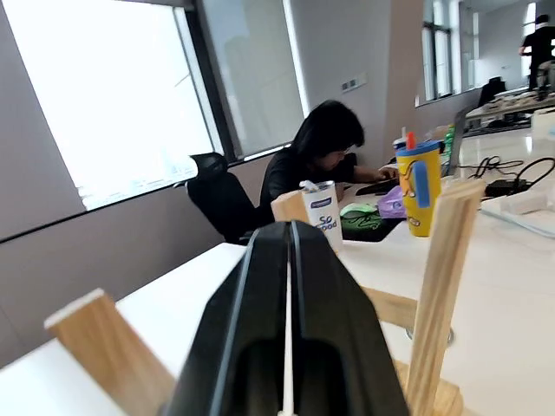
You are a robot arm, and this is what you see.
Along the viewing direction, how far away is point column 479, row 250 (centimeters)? 47.5 centimeters.
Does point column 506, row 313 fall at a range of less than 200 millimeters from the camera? No.
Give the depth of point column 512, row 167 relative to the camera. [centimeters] 77.3 centimeters.
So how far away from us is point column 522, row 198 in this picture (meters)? 0.531 meters.
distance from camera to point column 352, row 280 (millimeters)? 68 millimeters.
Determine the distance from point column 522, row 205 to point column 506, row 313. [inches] 12.4 inches.
